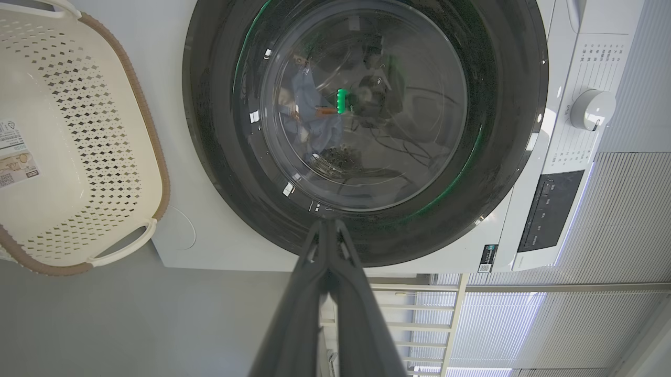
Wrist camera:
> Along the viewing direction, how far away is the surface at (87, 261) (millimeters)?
279 mm
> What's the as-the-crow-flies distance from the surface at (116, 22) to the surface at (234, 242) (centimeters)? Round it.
38 cm
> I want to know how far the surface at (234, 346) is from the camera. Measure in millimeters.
843 mm
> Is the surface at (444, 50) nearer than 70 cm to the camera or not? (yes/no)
yes
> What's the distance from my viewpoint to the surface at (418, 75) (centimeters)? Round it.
33 cm
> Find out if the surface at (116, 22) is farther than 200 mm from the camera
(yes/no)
yes
